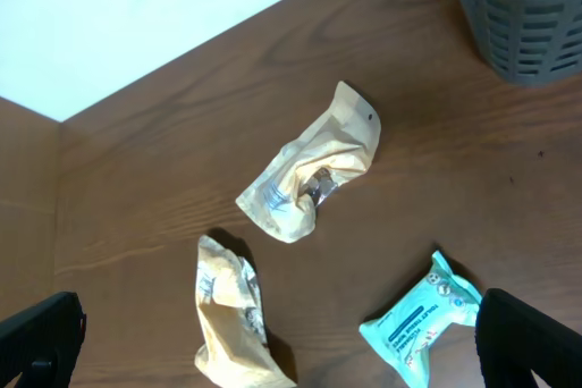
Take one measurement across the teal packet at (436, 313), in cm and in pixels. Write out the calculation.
Physical size ≈ 11.3 cm
Opposite edges: (388, 362), (468, 282)
Size in pixels = √((468 − 388)² + (362 − 282)²) = 113 px
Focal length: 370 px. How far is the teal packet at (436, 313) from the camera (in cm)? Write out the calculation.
Distance = focal length × physical size ÷ size in pixels = 370 × 11.3 ÷ 113 = 37.0 cm
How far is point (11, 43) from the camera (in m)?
0.62
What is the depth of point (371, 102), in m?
0.49
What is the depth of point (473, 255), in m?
0.39
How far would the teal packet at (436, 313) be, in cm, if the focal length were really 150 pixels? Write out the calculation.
Distance = focal length × physical size ÷ size in pixels = 150 × 11.3 ÷ 113 = 15.0 cm
